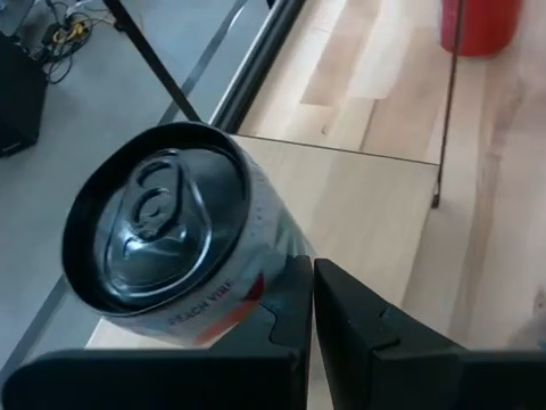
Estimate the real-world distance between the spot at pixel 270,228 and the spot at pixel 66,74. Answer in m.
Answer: ~2.602 m
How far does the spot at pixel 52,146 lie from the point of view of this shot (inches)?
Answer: About 76.8 in from the camera.
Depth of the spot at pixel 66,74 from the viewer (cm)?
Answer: I'd estimate 223.7 cm.
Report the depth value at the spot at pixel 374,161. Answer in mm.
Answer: That's 259 mm.
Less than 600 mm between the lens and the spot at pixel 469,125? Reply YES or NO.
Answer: YES
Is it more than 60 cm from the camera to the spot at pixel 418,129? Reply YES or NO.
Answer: NO
